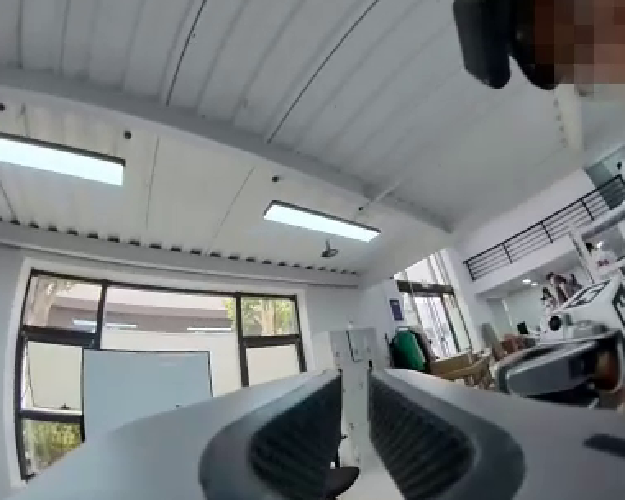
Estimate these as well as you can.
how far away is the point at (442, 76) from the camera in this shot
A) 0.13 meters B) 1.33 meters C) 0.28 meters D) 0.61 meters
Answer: B) 1.33 meters
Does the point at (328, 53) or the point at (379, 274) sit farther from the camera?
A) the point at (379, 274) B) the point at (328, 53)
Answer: A) the point at (379, 274)
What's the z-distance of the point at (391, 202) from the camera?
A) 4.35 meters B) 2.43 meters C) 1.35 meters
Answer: B) 2.43 meters
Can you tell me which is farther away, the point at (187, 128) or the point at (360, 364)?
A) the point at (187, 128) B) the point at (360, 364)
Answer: B) the point at (360, 364)
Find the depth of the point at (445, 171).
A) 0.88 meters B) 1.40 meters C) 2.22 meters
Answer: C) 2.22 meters
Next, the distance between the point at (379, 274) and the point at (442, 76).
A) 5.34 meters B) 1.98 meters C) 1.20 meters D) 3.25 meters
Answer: D) 3.25 meters
